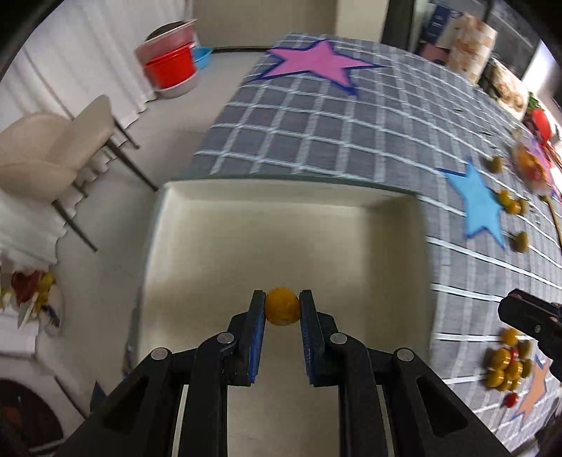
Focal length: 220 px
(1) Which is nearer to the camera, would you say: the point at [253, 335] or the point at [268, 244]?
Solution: point at [253, 335]
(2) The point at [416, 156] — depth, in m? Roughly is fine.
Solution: 0.20
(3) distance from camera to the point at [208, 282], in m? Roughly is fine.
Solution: 0.16
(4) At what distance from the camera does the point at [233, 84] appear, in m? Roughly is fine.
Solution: 1.15
